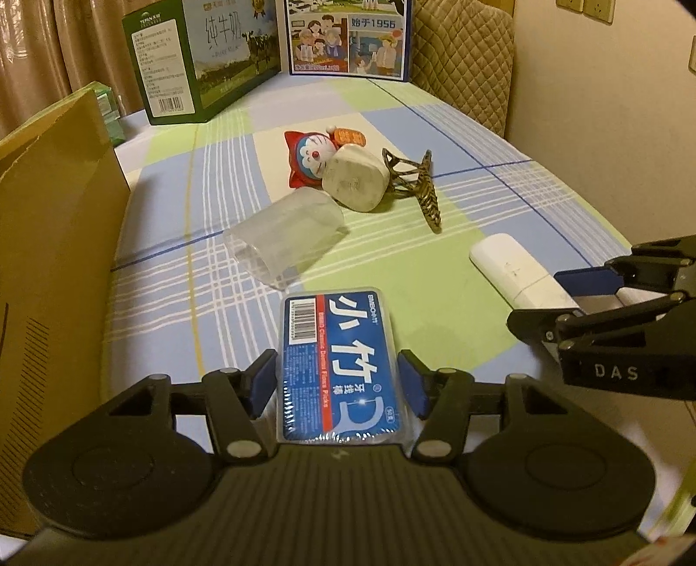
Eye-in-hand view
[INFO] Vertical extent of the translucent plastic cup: 30 mm
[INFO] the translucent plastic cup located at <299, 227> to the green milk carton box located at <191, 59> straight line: 324 mm
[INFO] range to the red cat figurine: 251 mm
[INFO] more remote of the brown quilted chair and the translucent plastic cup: the brown quilted chair
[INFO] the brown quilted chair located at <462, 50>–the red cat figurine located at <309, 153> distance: 612 mm
